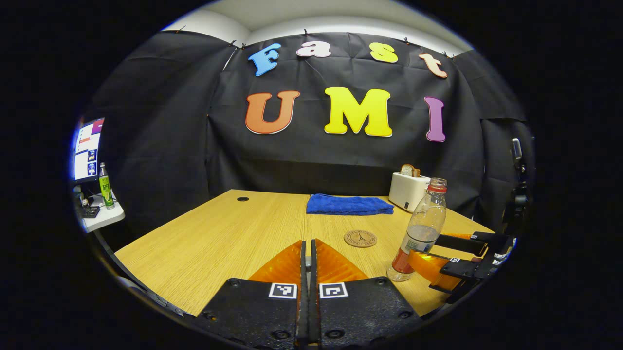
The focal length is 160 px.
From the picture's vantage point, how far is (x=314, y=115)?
2.292 feet

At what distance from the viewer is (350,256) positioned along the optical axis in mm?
280

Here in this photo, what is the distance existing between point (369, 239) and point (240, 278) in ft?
1.03

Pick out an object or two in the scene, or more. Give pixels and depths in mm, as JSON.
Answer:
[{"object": "folded blue cloth", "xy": [348, 205], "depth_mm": 549}, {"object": "round coaster", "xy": [360, 238], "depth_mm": 352}, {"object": "white toaster", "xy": [408, 190], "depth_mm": 529}]

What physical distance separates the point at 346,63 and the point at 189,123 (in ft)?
3.19

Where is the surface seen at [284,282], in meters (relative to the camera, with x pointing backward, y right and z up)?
(-0.075, -0.016, -0.077)

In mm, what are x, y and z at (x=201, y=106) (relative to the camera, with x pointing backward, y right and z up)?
(-652, -654, 479)

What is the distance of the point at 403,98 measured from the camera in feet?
2.02

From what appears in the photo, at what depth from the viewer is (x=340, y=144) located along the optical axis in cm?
69.6

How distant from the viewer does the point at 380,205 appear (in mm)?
538

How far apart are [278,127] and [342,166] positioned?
1.259 feet

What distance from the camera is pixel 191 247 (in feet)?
0.76

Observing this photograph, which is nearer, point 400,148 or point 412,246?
point 412,246

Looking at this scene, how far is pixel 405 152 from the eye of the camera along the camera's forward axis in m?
0.65

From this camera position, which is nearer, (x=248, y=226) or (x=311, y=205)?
(x=248, y=226)

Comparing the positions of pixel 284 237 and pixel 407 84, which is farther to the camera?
pixel 407 84

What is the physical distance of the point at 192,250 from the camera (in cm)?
22.3

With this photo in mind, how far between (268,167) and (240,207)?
0.961 feet
